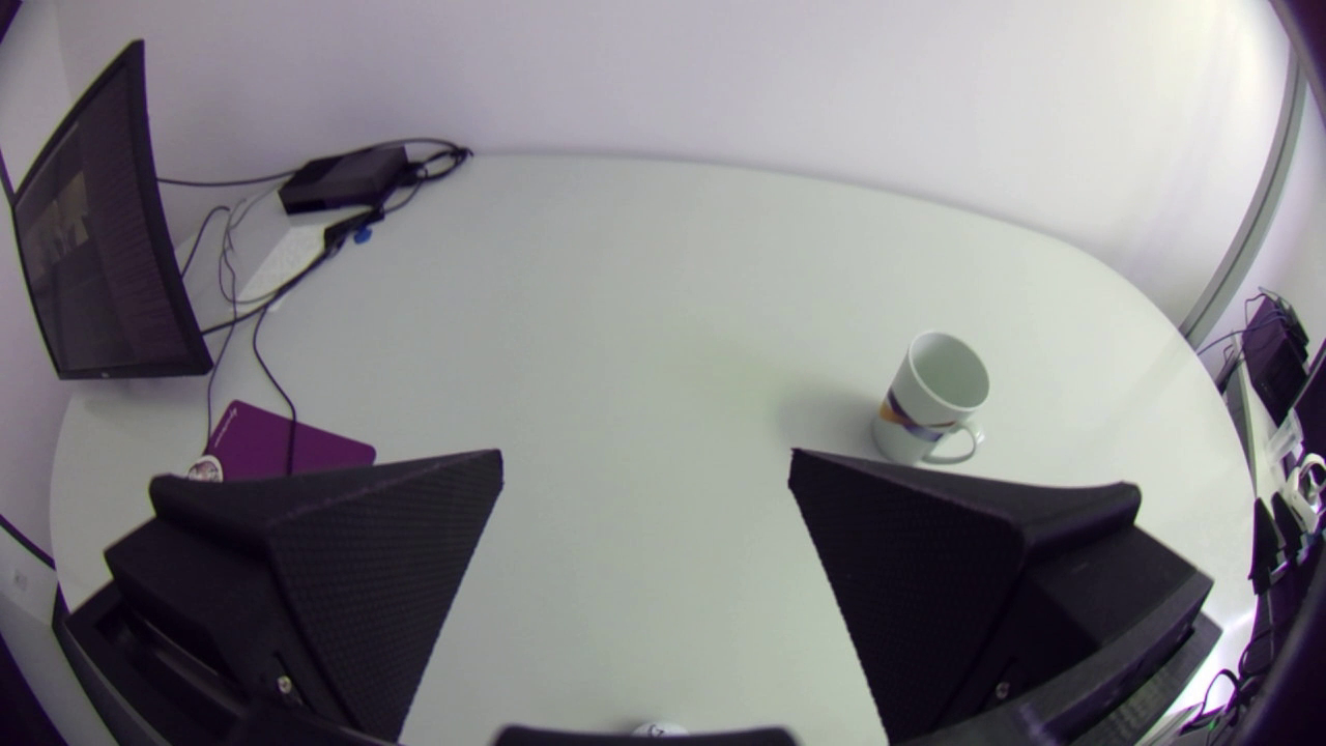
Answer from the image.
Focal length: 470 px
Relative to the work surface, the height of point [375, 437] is zero inches.
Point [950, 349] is four inches above the work surface.
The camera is fourteen inches above the work surface.
